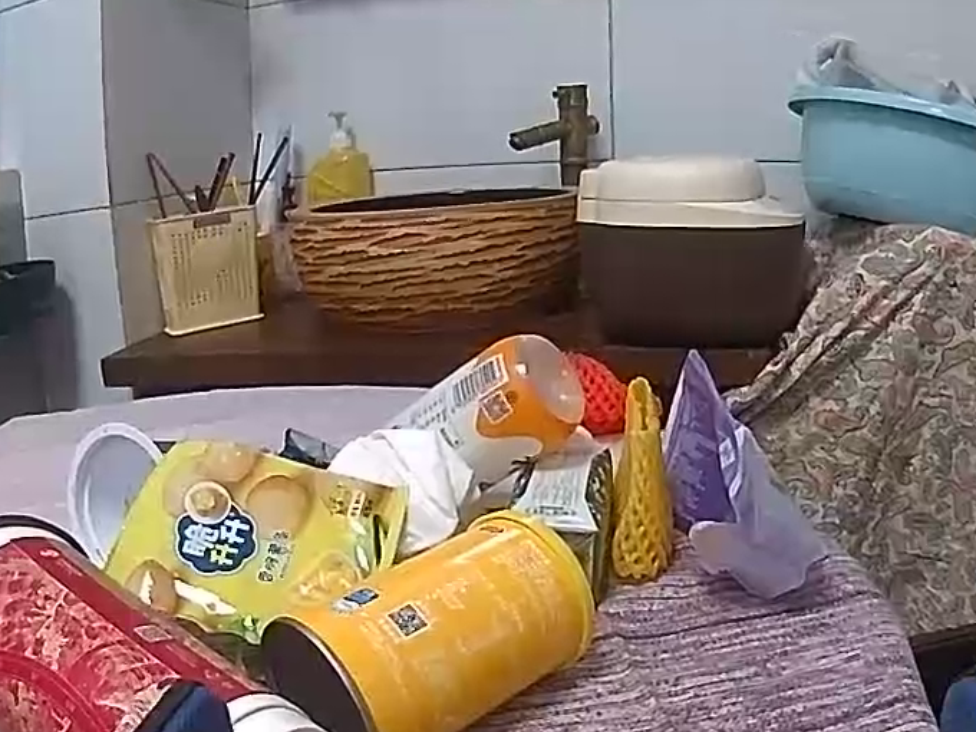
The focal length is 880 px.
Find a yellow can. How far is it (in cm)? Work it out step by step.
Pixel: (442, 645)
Endpoints: (393, 567), (478, 720)
Size in pixels = sqrt((478 - 393)**2 + (720 - 567)**2) = 175 px
Actual size ~ 6.2 cm
Depth = focal length * actual size / size in pixels = 880 * 6.2 / 175 = 31.2 cm
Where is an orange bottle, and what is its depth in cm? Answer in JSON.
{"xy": [507, 393], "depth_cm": 42.2}
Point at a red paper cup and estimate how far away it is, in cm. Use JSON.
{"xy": [83, 659], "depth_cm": 23.8}
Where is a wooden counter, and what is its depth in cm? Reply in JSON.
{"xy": [356, 343], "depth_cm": 95.7}
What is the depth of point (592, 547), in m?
0.39
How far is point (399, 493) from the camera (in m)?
0.41
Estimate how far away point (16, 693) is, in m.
0.24
